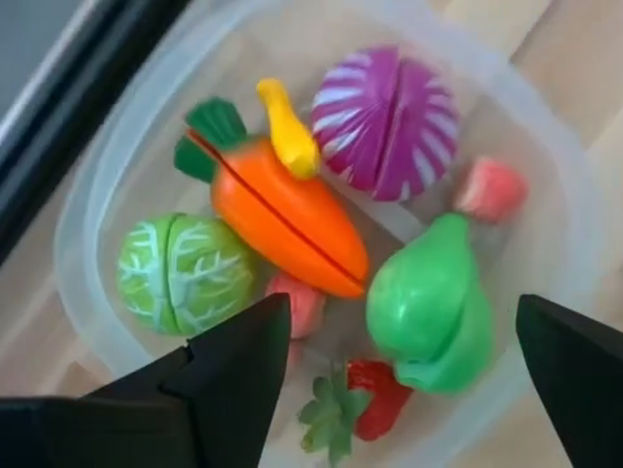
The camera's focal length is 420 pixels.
**To grasp the green pear-shaped toy fruit located at (428, 310), what opening width is needed? Measure in cm.**
It measures about 4.3 cm.

**I'm curious how wide the pale green lettuce ball is. Measure in cm.**
5.0 cm or so.

**The green pear-shaped toy fruit located at (428, 310) is how far from the pale green lettuce ball located at (186, 274)? Measure in cm.**
That's roughly 8.7 cm.

